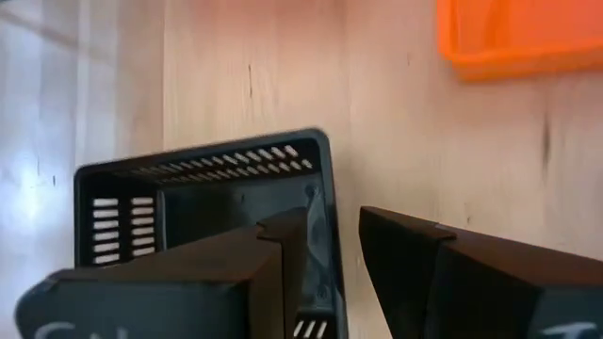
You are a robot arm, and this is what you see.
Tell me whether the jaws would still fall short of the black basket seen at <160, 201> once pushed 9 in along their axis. no
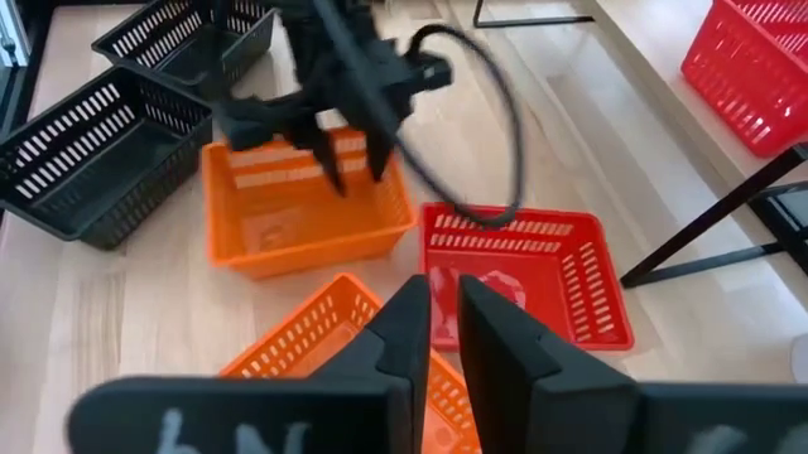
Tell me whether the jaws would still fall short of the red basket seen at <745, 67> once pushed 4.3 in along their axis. yes
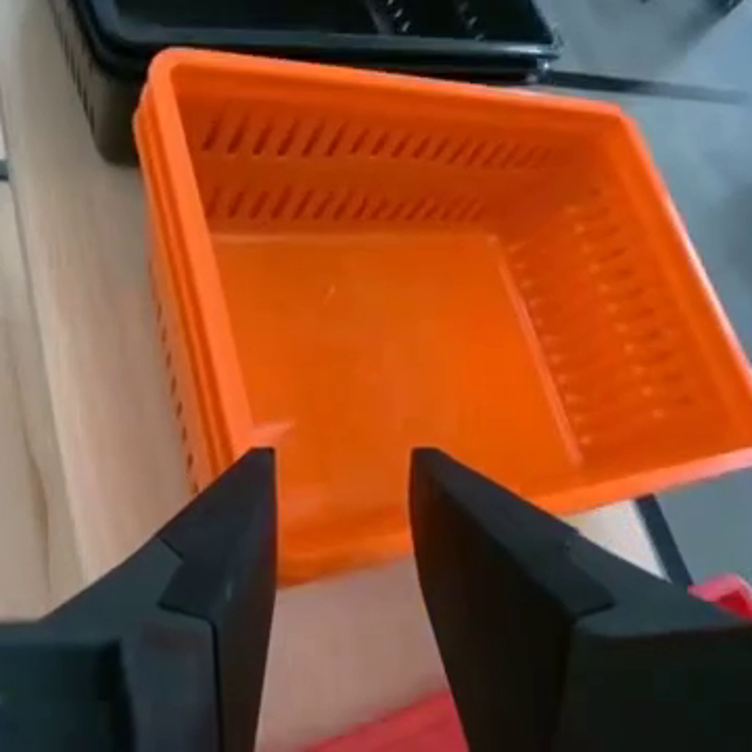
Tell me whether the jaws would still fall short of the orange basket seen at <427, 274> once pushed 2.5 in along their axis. yes
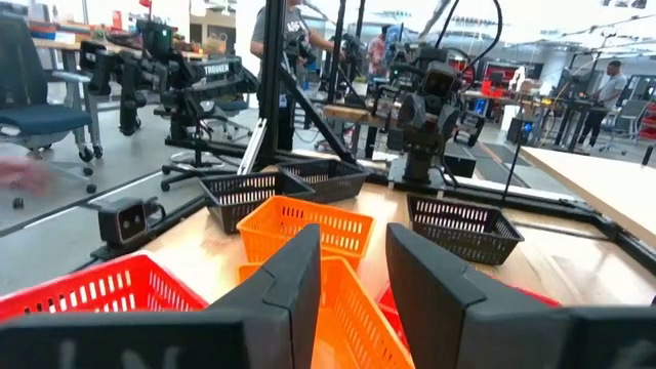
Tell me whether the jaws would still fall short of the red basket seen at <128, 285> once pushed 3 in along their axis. yes
